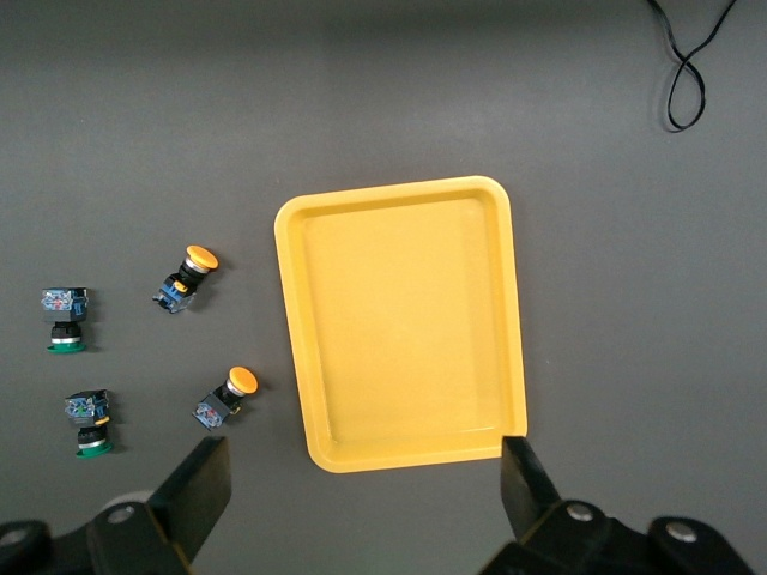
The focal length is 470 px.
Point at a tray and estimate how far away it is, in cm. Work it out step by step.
Location: (398, 272)
Opposite edges: (388, 185), (419, 464)
Apparent size = sqrt((419 - 388)**2 + (464 - 185)**2) = 281 px
True size ~ 33.4 cm
Depth = focal length * true size / apparent size = 470 * 33.4 / 281 = 55.9 cm
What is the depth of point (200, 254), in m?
0.540
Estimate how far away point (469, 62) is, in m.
0.517
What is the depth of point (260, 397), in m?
0.587
